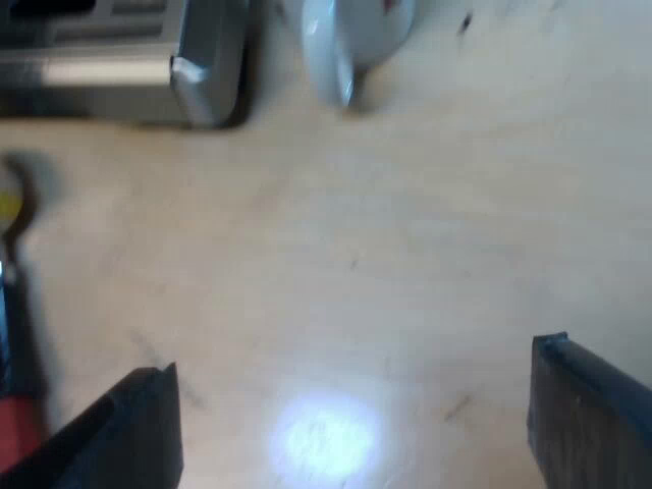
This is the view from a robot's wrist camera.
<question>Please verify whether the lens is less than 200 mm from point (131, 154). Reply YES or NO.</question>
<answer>NO</answer>
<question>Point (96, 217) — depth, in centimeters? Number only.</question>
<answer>38.2</answer>
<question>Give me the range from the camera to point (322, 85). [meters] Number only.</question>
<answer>0.322</answer>
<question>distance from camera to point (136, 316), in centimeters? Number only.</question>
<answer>36.0</answer>
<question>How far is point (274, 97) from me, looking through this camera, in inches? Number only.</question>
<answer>15.2</answer>
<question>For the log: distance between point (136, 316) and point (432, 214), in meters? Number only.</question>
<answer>0.179</answer>
